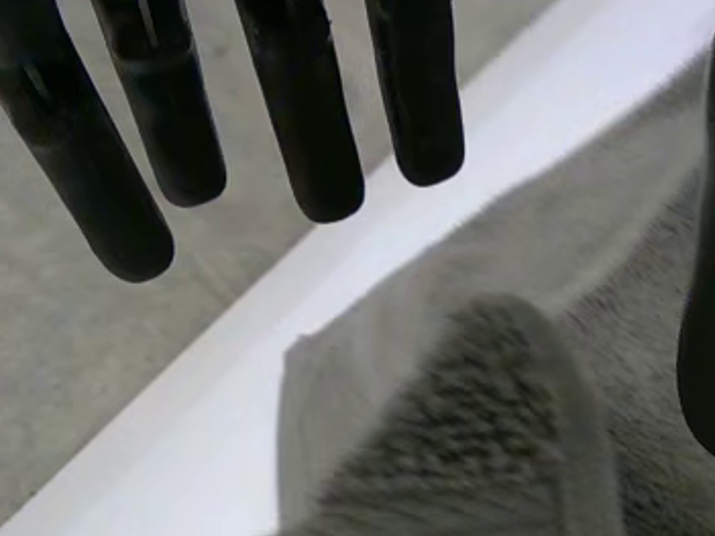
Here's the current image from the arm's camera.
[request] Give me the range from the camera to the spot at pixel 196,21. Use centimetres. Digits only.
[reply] 71.1
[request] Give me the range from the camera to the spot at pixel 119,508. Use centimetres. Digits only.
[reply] 45.7
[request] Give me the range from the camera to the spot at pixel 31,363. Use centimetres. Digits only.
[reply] 63.9
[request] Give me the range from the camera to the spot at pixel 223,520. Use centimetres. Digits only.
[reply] 35.1
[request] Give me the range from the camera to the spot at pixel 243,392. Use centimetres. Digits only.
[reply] 48.2
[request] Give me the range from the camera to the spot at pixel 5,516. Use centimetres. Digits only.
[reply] 62.2
